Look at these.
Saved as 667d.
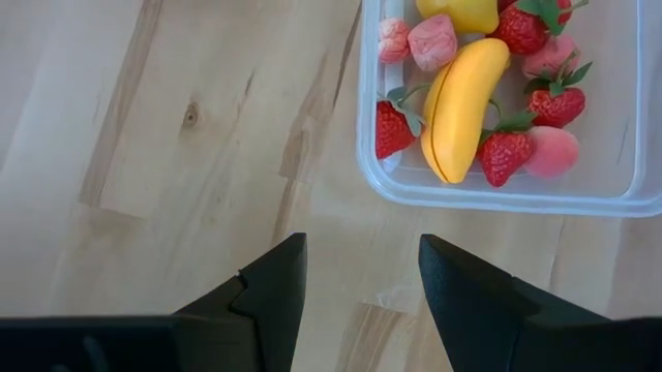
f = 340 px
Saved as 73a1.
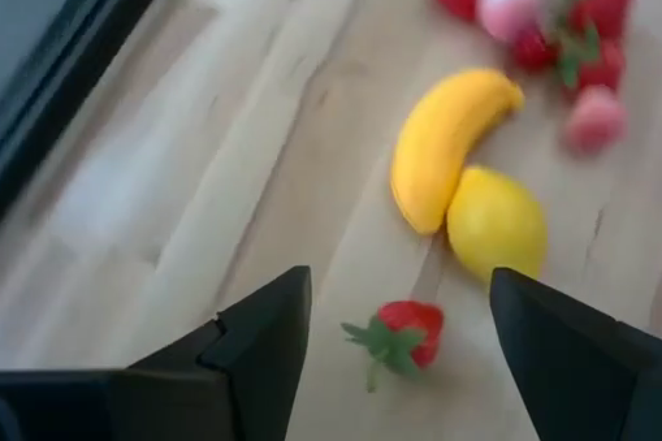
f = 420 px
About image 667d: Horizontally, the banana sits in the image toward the right.
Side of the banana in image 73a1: right.
